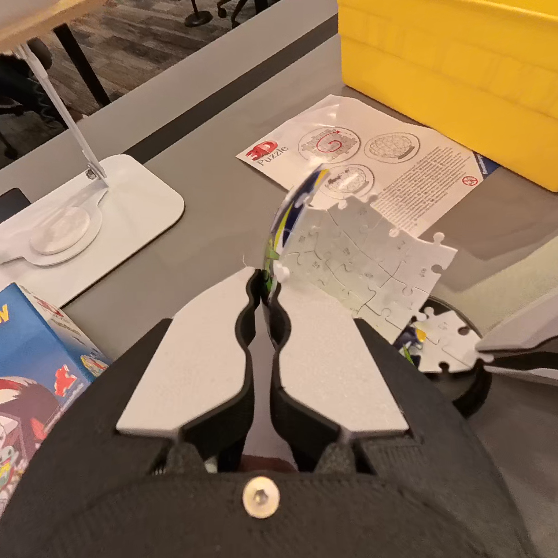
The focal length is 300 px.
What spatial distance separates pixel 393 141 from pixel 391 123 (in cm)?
3.4

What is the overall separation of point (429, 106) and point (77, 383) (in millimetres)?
370

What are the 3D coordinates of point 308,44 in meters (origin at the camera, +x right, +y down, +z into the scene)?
(0.040, -0.347, 0.460)

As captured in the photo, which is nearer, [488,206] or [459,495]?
[459,495]

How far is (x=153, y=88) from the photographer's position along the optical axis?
458mm

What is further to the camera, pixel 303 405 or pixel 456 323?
pixel 456 323

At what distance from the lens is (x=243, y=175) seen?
0.32 metres

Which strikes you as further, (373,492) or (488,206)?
(488,206)

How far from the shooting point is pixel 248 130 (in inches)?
14.25

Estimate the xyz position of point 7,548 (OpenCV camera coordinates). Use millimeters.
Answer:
(-43, 43, 42)

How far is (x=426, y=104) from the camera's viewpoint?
0.30 meters

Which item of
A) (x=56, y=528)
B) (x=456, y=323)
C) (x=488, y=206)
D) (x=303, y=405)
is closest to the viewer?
(x=56, y=528)

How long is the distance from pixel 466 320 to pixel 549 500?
0.10m

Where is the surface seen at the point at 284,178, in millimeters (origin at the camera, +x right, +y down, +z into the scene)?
(3, -100, 303)

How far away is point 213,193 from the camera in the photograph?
1.013 ft

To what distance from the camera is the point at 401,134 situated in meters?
0.32

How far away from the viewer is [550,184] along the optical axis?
0.816ft

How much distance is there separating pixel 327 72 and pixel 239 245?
297 millimetres

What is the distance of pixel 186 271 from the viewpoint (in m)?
0.26

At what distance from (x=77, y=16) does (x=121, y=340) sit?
22.4cm

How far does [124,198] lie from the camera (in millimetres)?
318

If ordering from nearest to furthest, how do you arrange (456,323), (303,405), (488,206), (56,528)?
(56,528), (303,405), (456,323), (488,206)

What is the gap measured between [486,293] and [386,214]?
0.318 feet
